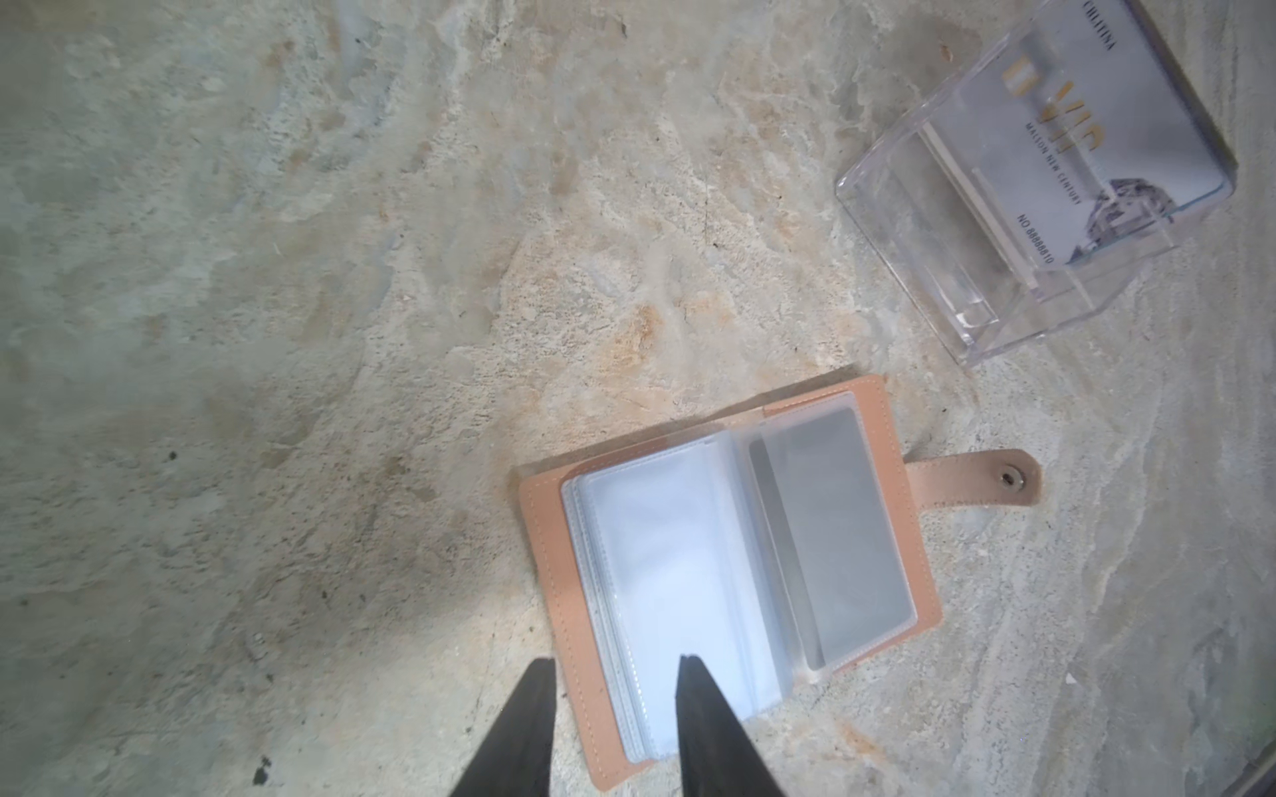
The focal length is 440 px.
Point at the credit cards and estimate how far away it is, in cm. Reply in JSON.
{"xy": [1077, 138], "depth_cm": 17.0}
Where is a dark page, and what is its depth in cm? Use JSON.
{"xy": [836, 538], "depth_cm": 18.4}
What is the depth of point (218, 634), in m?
0.130
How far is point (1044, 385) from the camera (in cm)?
22.7
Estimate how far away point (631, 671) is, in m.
0.159
